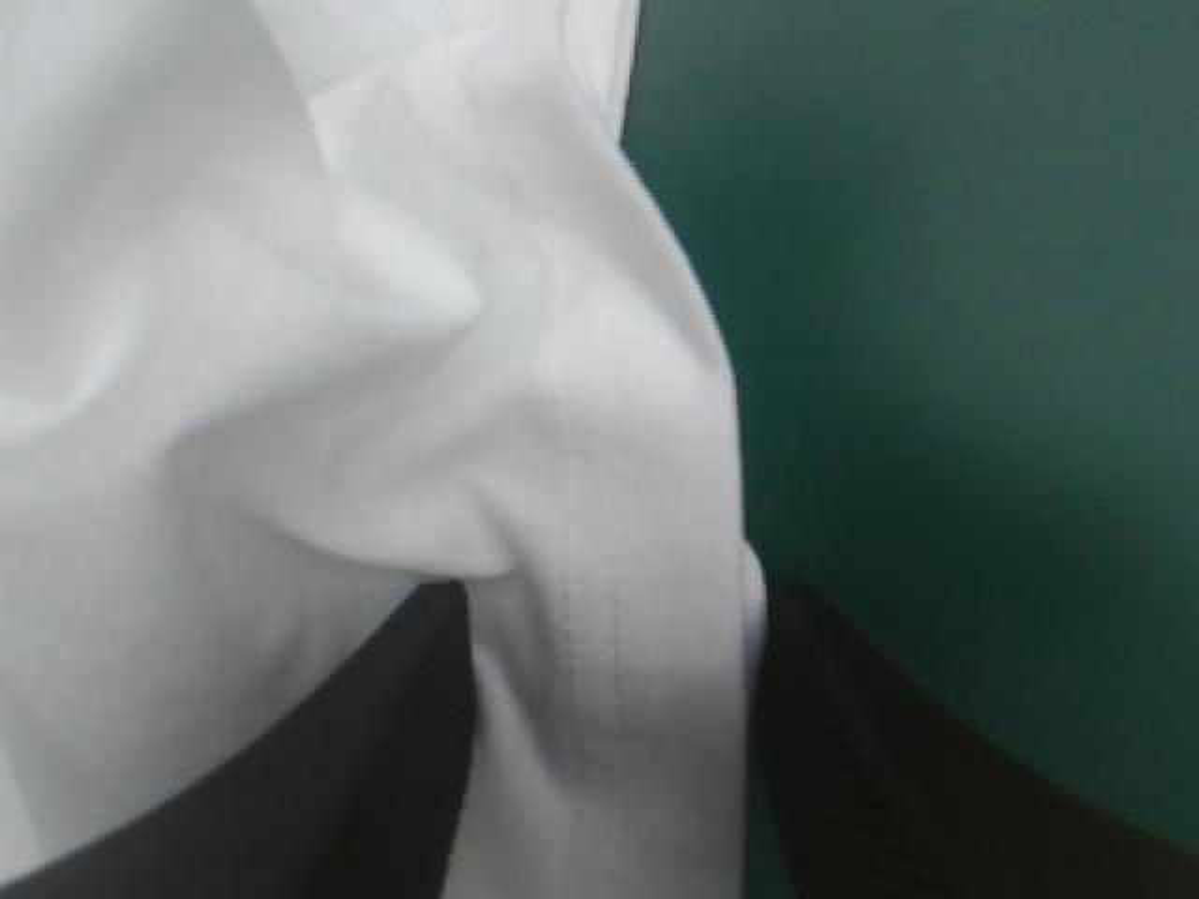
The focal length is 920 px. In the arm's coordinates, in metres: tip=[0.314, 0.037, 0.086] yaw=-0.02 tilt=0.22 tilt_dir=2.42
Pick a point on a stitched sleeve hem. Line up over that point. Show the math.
Stitched sleeve hem: at (600, 562)
Where the gripper would land: (607, 649)
Error right in the image ≈ -0.001 m
Error up in the image ≈ 0.013 m
Image right, in the arm's axes = (cos(yaw), sin(yaw)) = (cos(-0.02), sin(-0.02)) = (1.000, -0.020)
Image up, in the arm's axes = (-sin(yaw), cos(yaw)) = (0.020, 1.000)
Move = error right · image right + error up · image up = -0.001 · (1.000, -0.020) + 0.013 · (0.020, 1.000) = (-0.001, 0.013) m
Goal = tip + move = (0.314, 0.037) + (-0.001, 0.013) = (0.313, 0.050) m
Distance to move = √((-0.001)² + 0.013²) = 0.013 m
Lined up to begin with (within 0.02 m)? 0.013 < 0.02, so yes
